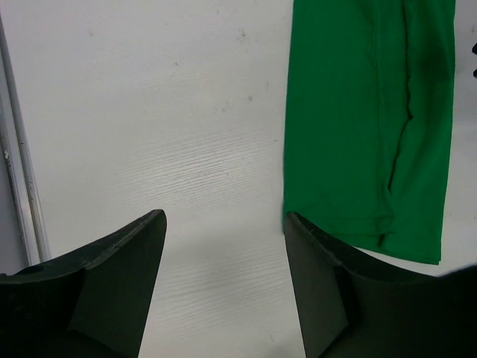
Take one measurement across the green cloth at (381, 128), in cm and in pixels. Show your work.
Real size ≈ 21.9 cm
Endpoints: (285, 123), (450, 132)
Size in pixels = √((450 − 285)² + (132 − 123)²) = 165 px
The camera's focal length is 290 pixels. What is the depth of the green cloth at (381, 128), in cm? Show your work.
Distance = focal length × real size / size in pixels = 290 × 21.9 / 165 = 38.5 cm
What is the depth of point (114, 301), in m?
0.09
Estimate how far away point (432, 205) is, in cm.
37.3
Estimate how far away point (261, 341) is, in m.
0.35
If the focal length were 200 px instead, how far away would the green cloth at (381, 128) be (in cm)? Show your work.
Distance = focal length × real size / size in pixels = 200 × 21.9 / 165 = 26.5 cm
